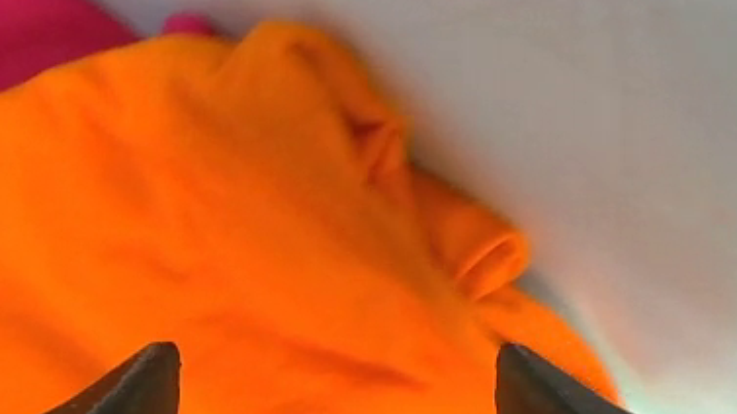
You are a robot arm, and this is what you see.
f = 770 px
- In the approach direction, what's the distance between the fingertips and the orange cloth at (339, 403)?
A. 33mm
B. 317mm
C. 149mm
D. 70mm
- A. 33mm
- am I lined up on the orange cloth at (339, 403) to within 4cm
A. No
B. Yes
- A. No
